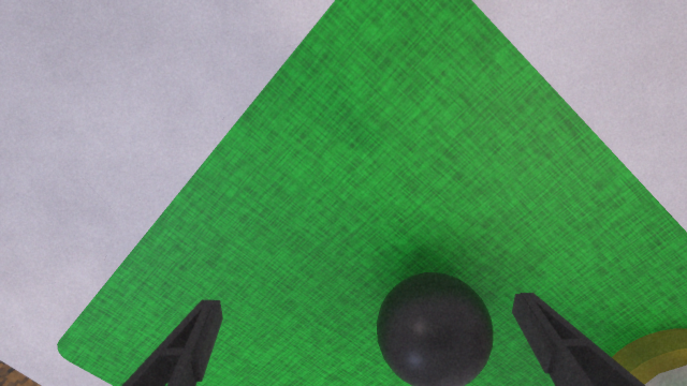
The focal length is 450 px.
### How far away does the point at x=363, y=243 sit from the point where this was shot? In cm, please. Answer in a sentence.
From the lens, the point at x=363, y=243 is about 27.9cm away.

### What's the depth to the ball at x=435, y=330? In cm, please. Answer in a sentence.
The distance from the camera to the ball at x=435, y=330 comes out to 23.2cm.

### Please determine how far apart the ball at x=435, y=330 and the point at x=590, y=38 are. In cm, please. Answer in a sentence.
The straight-line distance between the ball at x=435, y=330 and the point at x=590, y=38 is 16.6cm.

